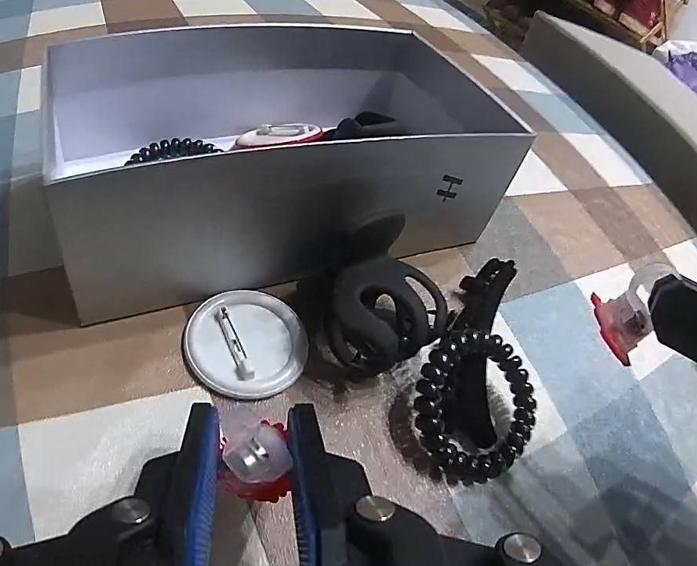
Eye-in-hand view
How far back from the surface at (168,431) is the surface at (541,206) along the optical axis? Reply in plain English.
Answer: It's 13.9 cm farther away.
What is the depth value of the surface at (99,405)? Reply in plain English.
Answer: About 13.3 cm from the camera.
How far back from the lens is the surface at (197,481)? Reply in plain English.
Answer: It's about 8.2 cm away.
